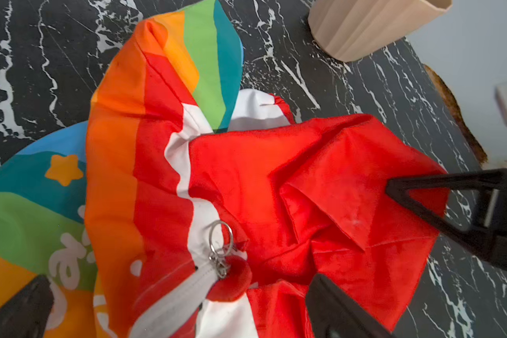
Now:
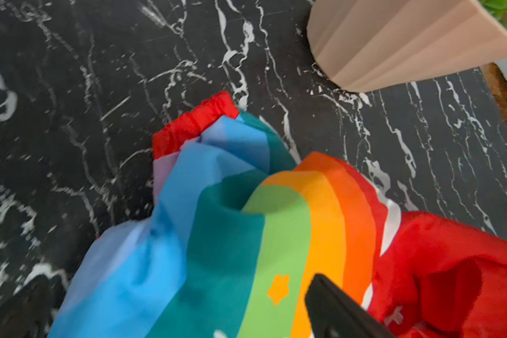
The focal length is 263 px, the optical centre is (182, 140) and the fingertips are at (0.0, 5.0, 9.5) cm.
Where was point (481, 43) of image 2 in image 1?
[406, 7]
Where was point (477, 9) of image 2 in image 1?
out of view
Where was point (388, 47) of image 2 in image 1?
[358, 17]
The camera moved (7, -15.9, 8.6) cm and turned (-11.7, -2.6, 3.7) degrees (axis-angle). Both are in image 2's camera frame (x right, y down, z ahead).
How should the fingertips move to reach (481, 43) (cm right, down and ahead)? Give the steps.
Same point in image 1: (406, 7)
Lens distortion: small, but non-square pixels can throw off triangulation
Depth ~ 16.0 cm
Right of the camera ~ 18.2 cm
Down from the camera ~ -5.5 cm
Offset = (right, down, depth) - fingertips = (18.2, -5.5, 16.0) - (0.0, 5.0, 9.5) = (18.2, -10.5, 6.5) cm
Between the fingers? no
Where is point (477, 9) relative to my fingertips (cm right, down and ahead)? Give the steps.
Same point in image 1: out of view, so can't triangulate
Depth ~ 14.7 cm
Right of the camera ~ 16.5 cm
Down from the camera ~ -6.8 cm
Offset = (right, down, depth) - fingertips = (16.5, -6.8, 14.7) - (0.0, 5.0, 9.5) = (16.5, -11.8, 5.2) cm
Between the fingers? no
